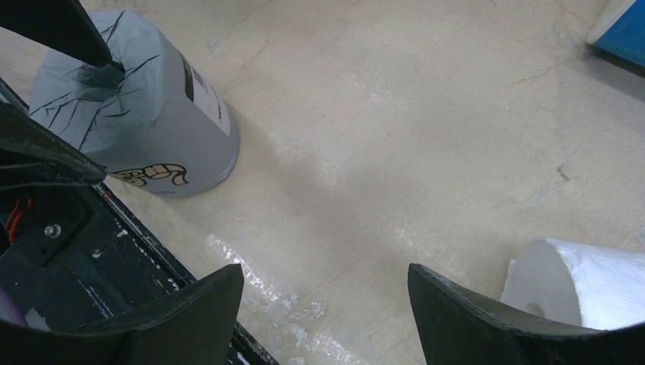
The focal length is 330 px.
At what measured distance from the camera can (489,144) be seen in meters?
0.267

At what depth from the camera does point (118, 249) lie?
12.20 inches

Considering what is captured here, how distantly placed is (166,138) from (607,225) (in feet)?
1.040

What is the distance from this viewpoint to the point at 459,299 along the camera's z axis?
0.310 ft

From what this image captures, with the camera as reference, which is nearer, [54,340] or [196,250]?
[54,340]

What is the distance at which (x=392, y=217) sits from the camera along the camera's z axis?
27.0cm

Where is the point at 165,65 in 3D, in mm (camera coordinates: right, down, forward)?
(-104, -77, 209)

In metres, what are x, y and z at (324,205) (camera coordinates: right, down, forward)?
(-0.003, 0.016, 0.283)

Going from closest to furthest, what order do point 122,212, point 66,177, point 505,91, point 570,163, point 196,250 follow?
1. point 66,177
2. point 570,163
3. point 505,91
4. point 196,250
5. point 122,212

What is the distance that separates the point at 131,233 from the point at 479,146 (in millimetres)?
324

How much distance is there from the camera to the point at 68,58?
0.719 ft

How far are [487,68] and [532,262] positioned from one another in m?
0.171

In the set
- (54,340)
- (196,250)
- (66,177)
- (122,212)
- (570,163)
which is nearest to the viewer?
(54,340)

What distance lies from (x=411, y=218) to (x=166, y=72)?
20.5 cm

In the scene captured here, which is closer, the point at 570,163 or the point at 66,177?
the point at 66,177

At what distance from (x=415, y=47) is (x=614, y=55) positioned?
6.13 inches

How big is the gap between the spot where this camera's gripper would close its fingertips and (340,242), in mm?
129

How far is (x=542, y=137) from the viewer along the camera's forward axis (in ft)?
0.852

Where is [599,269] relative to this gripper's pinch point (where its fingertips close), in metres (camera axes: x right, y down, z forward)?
(0.128, 0.003, 0.005)

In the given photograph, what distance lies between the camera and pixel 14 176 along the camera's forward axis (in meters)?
0.142

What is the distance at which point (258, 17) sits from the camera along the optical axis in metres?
0.338

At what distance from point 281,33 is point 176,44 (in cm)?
11.9

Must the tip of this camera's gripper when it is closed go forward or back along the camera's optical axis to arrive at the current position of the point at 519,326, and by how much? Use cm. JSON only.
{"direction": "back", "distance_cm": 7.6}

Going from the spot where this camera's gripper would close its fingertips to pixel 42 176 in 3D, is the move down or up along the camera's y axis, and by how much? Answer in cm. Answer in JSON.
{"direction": "up", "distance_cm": 4.1}

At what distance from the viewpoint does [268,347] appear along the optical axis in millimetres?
268

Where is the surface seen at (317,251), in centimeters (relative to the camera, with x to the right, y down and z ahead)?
(-0.9, 5.4, 27.6)

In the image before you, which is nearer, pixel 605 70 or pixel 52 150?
pixel 52 150
